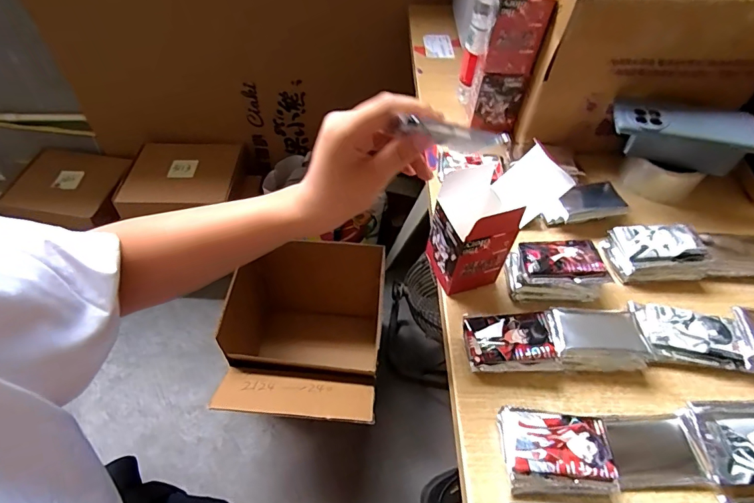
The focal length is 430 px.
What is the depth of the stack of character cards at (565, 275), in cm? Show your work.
Edge pixels: (506, 274), (610, 274)
True span: about 12.1 cm
Span in pixels = 610 - 506 = 104 px
Distance = focal length * true span / span in pixels = 430 * 12.1 / 104 = 50.0 cm
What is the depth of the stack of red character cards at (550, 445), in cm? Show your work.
Edge pixels: (502, 453), (612, 454)
True span: about 9.9 cm
Span in pixels = sqrt((612 - 502)^2 + (454 - 453)^2) = 110 px
Distance = focal length * true span / span in pixels = 430 * 9.9 / 110 = 38.7 cm
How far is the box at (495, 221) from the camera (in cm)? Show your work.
Edge pixels: (540, 144), (434, 274)
True span: about 18.5 cm
Span in pixels = sqrt((540 - 434)^2 + (274 - 144)^2) = 168 px
Distance = focal length * true span / span in pixels = 430 * 18.5 / 168 = 47.4 cm
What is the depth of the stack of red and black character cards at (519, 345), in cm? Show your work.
Edge pixels: (466, 347), (553, 341)
True span: about 9.2 cm
Span in pixels = sqrt((553 - 466)^2 + (347 - 341)^2) = 87 px
Distance = focal length * true span / span in pixels = 430 * 9.2 / 87 = 45.5 cm
